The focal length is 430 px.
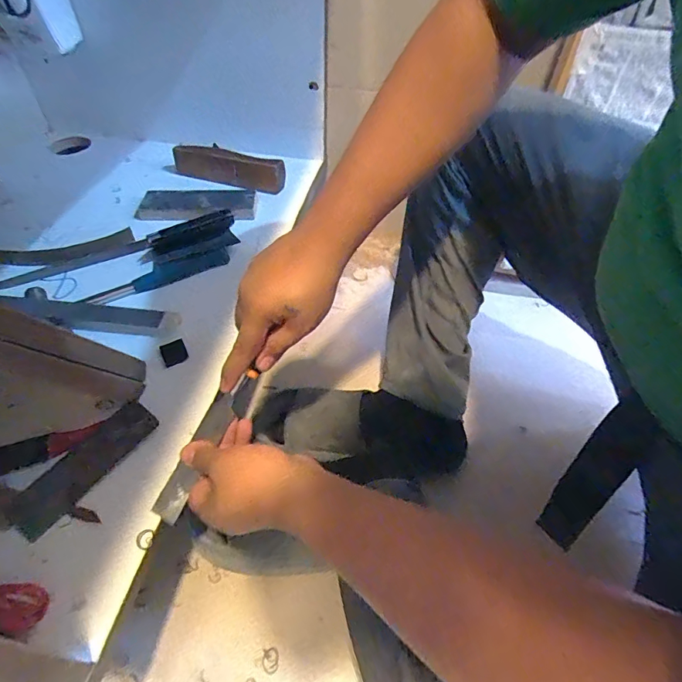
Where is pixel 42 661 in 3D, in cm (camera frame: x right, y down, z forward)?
(-21.1, 22.5, 31.7)

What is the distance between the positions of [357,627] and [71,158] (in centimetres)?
91.5

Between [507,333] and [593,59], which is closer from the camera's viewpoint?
[593,59]

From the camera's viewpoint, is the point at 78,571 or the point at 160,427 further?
the point at 160,427

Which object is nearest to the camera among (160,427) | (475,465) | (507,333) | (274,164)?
(160,427)

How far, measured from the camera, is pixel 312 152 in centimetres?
109.8

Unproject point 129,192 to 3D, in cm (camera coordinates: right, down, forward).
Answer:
(-35.9, -25.3, 70.9)

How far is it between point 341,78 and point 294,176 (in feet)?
0.575

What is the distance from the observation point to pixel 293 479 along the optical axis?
341 mm

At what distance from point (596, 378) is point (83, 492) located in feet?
2.342

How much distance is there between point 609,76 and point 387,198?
0.388m

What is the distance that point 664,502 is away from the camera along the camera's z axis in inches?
11.38

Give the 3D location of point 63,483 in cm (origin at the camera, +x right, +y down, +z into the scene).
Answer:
(-25.3, 12.9, 39.7)

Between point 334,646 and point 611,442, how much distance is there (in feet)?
1.141

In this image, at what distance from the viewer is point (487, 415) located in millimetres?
680

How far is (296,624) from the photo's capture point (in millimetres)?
484

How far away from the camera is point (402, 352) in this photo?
0.565m

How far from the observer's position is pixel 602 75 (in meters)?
0.523

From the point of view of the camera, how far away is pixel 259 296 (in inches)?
14.58

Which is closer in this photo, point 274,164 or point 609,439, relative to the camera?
point 609,439

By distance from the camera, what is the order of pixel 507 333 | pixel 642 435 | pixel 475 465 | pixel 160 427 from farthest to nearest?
pixel 507 333 → pixel 475 465 → pixel 160 427 → pixel 642 435

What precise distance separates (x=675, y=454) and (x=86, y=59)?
3.436 feet

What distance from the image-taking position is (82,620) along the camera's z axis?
0.336m
